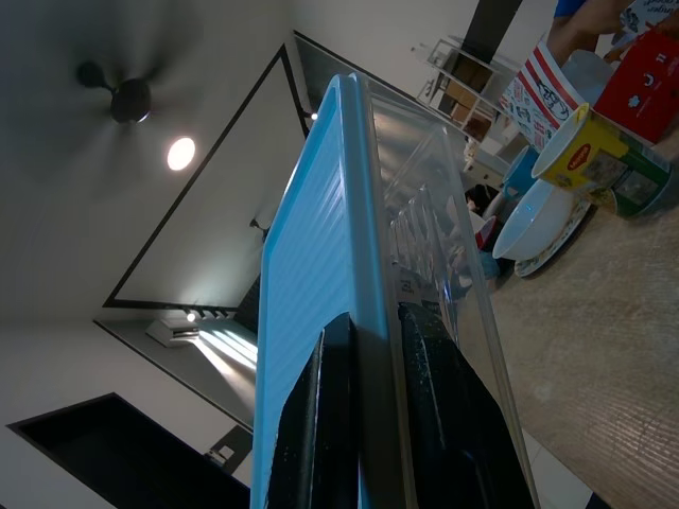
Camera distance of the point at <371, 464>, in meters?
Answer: It's roughly 0.081 meters from the lens.
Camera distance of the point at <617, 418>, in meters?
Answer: It's roughly 0.294 meters from the lens.
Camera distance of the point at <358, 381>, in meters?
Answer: It's roughly 0.088 meters from the lens.
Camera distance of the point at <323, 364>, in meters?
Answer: It's roughly 0.083 meters from the lens.
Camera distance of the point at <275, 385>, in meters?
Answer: It's roughly 0.215 meters from the lens.
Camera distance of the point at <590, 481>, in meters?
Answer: It's roughly 0.286 meters from the lens.
